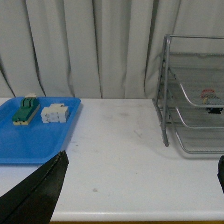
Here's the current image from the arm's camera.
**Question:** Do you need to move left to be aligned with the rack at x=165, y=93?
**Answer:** nope

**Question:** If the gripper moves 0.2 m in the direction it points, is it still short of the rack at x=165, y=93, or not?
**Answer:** yep

